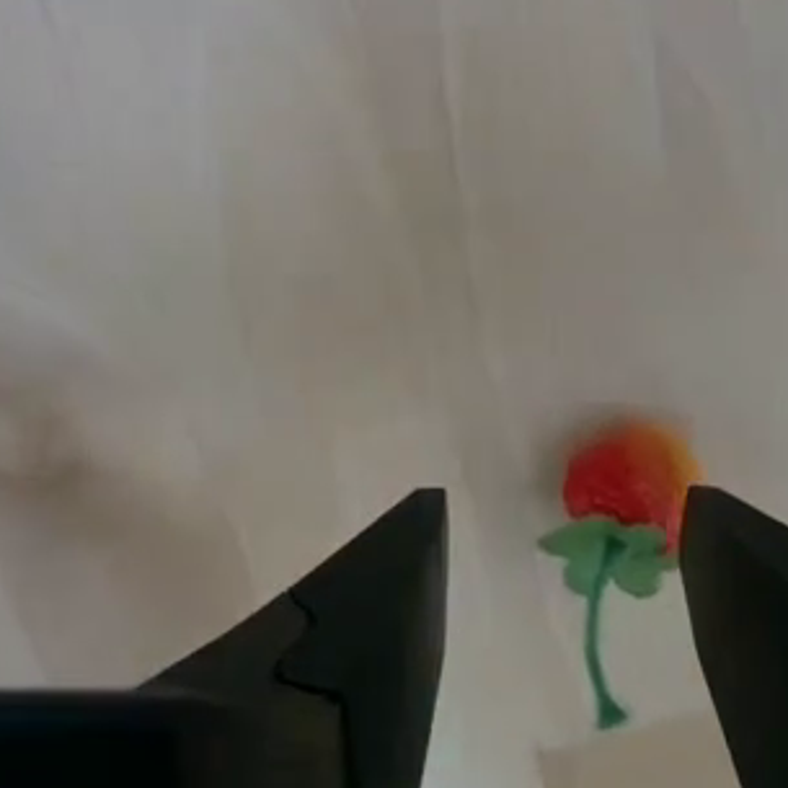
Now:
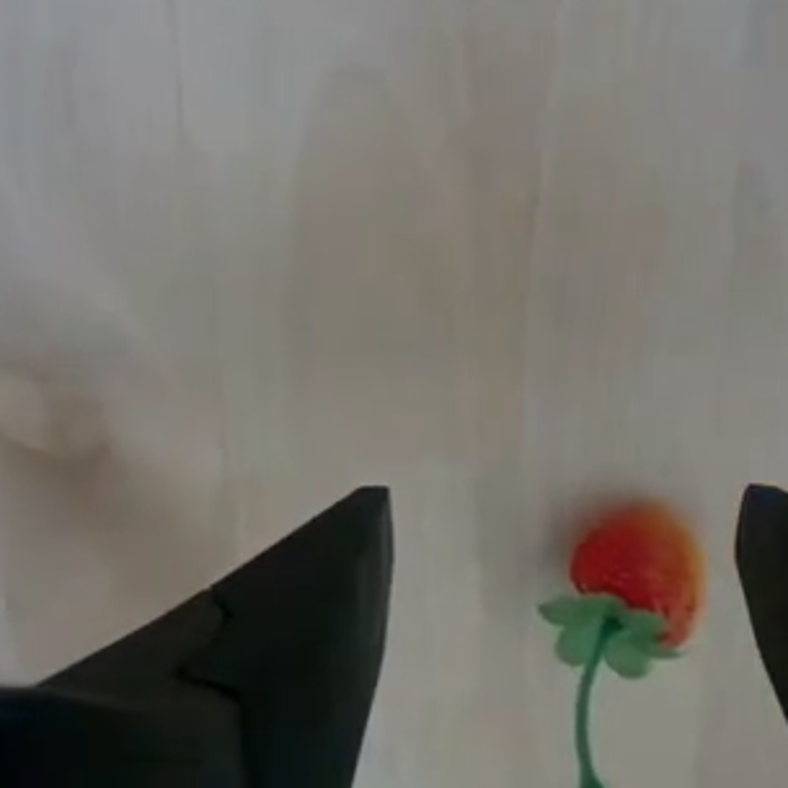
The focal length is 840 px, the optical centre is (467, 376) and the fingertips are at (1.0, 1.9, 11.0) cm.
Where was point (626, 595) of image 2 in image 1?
[618, 513]
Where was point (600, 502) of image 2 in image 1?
[584, 425]
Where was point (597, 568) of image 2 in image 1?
[586, 491]
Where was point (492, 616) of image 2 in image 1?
[494, 557]
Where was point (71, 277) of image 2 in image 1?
[15, 299]
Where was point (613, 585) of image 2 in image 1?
[604, 505]
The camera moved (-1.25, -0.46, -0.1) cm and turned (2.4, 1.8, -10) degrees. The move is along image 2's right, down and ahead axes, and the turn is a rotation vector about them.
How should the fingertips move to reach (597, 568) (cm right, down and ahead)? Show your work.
Match in image 1: (586, 491)
Lens distortion: small
With the camera's turn undone = (586, 491) rotated by (-2.4, -1.8, 10) degrees = (535, 543)
Shift in x = 535 - 597 = -62 px
Pixels from centre = 535 - 467 = 68 px
Depth = (focal length * move right - pixels from centre * move ahead) / shift = (840 * (-1.25) - 68 * (-0.1)) / (-62) = (-1050 - (-6.8)) / (-62) = -1043.2 / (-62) = 16.8 cm
Right of the camera = (x - centre x) * depth / focal length = (597 - 467) * 16.8 / 840 = 2.6 cm
Down from the camera = (y - centre y) * depth / focal length = (568 - 376) * 16.8 / 840 = 3.8 cm
From the fingertips = (right, down, depth) - fingertips = (2.6, 3.8, 16.8) - (1.0, 1.9, 11.0) = (1.6, 1.9, 5.8) cm
Between the fingers? no
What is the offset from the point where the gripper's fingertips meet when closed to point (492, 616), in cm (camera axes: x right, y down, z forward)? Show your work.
Match in image 1: (494, 557)
Lens distortion: small
With the camera's turn undone = (494, 557) rotated by (-2.4, -1.8, 10) degrees = (433, 594)
Shift in x = 433 - 492 = -59 px
Pixels from centre = 433 - 467 = -34 px
Depth = (focal length * move right - pixels from centre * move ahead) / shift = (840 * (-1.25) - (-34) * (-0.1)) / (-59) = (-1050 - 3.4) / (-59) = -1053.4 / (-59) = 17.9 cm
Right of the camera = (x - centre x) * depth / focal length = (492 - 467) * 17.9 / 840 = 0.5 cm
Down from the camera = (y - centre y) * depth / focal length = (616 - 376) * 17.9 / 840 = 5.1 cm
From the fingertips = (right, down, depth) - fingertips = (0.5, 5.1, 17.9) - (1.0, 1.9, 11.0) = (-0.5, 3.2, 6.9) cm
Between the fingers? no
